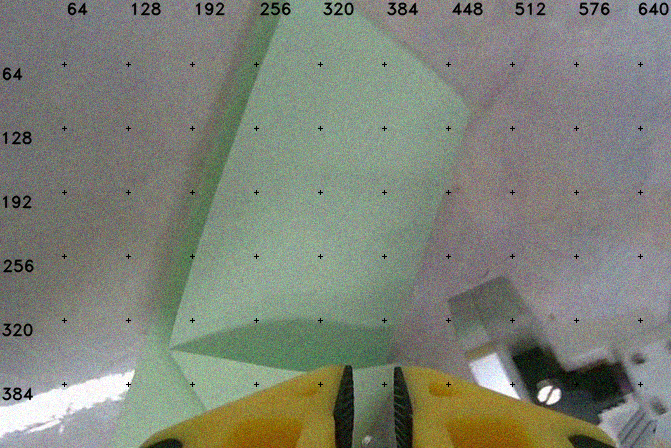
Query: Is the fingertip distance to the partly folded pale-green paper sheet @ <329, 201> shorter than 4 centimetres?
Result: Nope
